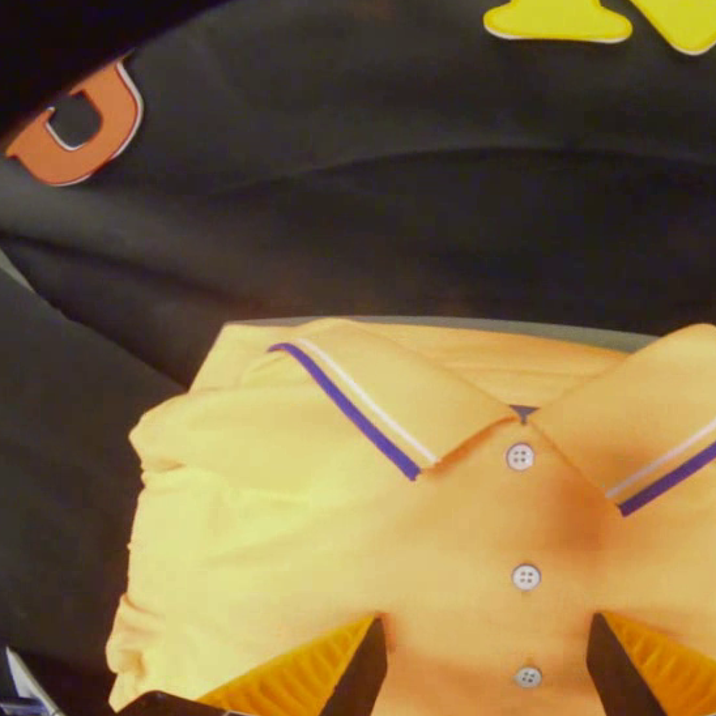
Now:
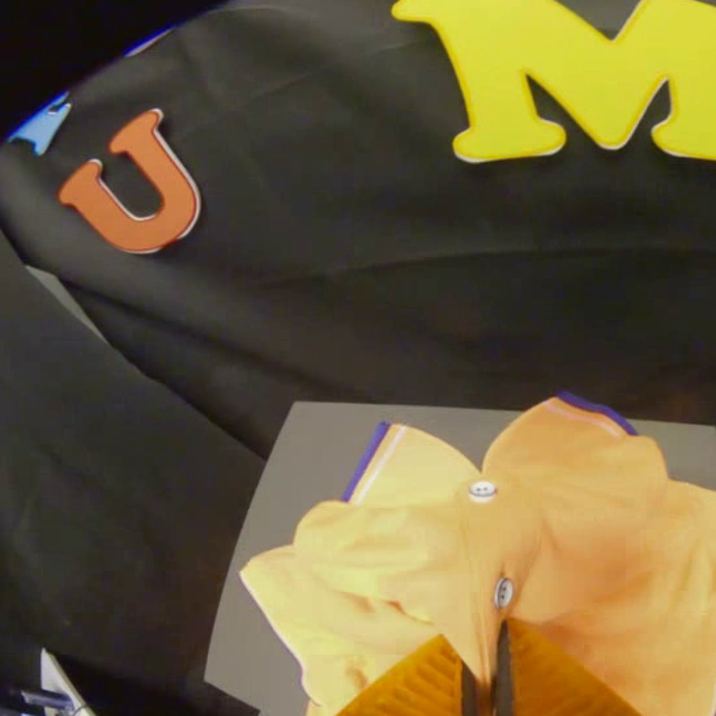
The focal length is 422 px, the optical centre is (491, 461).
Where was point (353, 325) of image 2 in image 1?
[317, 240]
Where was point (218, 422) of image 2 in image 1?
[162, 369]
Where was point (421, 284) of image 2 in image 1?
[409, 184]
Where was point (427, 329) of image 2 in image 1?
[410, 243]
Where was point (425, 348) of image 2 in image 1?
[404, 266]
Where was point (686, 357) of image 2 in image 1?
[710, 293]
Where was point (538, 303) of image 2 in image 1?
[554, 214]
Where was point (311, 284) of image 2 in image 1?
[269, 190]
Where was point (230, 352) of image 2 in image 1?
[171, 284]
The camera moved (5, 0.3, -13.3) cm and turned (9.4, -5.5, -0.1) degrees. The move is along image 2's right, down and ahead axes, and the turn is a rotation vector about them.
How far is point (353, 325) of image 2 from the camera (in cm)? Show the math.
In image 1: (317, 240)
Lens distortion: too large to triangulate
Estimated depth ≈ 68.0 cm
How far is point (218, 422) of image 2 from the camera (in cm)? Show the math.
In image 1: (162, 369)
Lens distortion: too large to triangulate
Estimated depth ≈ 95.4 cm
